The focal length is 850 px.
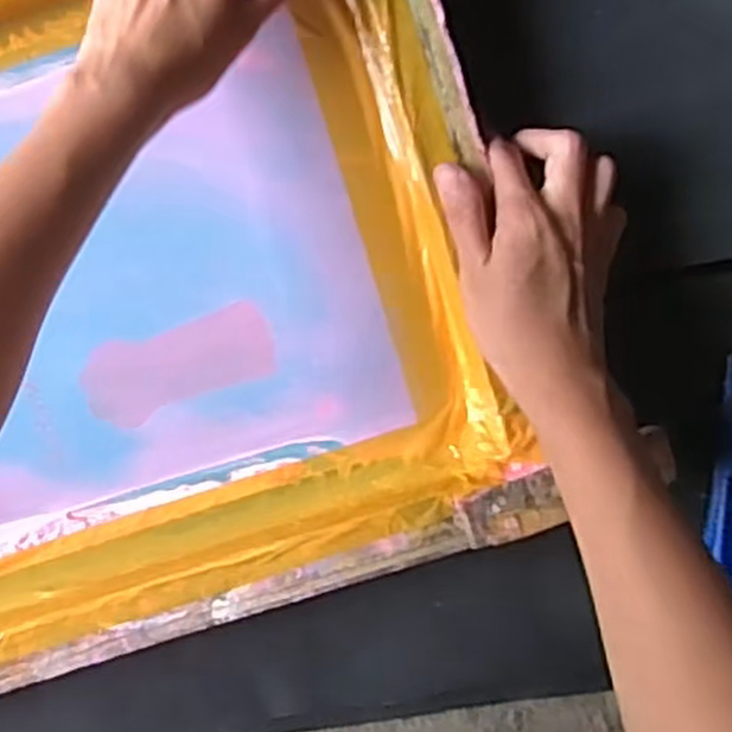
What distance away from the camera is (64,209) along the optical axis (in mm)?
296

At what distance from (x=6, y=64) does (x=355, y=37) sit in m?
0.180

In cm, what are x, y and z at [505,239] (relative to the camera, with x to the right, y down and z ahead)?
(5.9, -5.8, 40.8)

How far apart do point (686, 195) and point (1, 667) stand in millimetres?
439

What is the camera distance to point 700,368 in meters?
0.510

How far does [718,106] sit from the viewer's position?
1.614 ft

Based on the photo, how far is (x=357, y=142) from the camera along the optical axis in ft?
1.444

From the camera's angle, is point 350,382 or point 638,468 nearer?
point 638,468

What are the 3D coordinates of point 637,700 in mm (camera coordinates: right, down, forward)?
(100, 130, 368)

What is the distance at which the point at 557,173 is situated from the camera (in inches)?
16.75

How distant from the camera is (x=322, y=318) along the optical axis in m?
0.454

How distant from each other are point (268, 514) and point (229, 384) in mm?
72

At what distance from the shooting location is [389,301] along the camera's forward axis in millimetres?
458

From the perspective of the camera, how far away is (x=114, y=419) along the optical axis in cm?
43.7

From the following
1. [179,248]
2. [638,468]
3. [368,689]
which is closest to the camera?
[638,468]

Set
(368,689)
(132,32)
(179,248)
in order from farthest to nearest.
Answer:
(368,689), (179,248), (132,32)

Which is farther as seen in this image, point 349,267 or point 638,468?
point 349,267

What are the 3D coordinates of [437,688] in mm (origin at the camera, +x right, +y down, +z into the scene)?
(35, 185, 513)

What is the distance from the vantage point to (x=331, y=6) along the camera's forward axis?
425 mm

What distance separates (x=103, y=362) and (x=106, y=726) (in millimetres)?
204

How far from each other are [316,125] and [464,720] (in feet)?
1.179

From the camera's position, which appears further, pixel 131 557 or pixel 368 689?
pixel 368 689

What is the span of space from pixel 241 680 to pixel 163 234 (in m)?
0.246
